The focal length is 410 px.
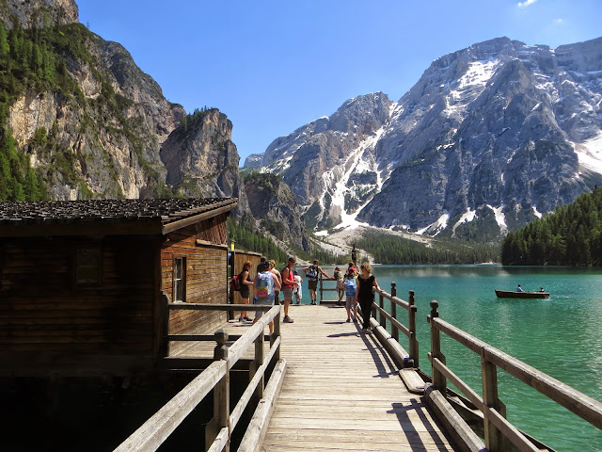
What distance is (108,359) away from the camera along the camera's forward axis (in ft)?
31.9

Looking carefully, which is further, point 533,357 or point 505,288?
point 505,288

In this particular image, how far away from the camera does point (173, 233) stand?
35.7ft

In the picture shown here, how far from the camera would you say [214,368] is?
3.77m

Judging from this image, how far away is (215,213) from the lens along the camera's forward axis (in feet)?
44.3

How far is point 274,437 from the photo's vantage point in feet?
18.1

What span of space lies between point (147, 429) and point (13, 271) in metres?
9.68

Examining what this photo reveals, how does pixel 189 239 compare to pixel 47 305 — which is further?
pixel 189 239

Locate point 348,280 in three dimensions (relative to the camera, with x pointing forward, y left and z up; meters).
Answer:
(14.50, -1.68, -1.91)

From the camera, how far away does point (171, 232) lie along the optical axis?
1043cm

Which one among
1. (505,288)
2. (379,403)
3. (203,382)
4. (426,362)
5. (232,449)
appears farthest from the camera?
(505,288)

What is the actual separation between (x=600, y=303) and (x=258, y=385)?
47121 mm

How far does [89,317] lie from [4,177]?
285 feet

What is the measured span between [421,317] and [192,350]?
27.9 meters

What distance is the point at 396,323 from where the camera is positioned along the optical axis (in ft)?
33.1

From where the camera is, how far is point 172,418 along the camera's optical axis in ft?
8.68

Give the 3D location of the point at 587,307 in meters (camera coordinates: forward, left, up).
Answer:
(39.88, -27.82, -7.90)

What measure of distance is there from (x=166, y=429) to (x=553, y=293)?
62772 millimetres

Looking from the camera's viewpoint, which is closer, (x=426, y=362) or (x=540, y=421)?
(x=540, y=421)

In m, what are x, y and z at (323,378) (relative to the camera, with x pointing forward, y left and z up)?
(8.39, -0.45, -3.11)

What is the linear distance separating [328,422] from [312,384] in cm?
188

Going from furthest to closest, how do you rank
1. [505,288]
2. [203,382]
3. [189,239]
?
[505,288]
[189,239]
[203,382]

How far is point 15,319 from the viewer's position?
9883mm
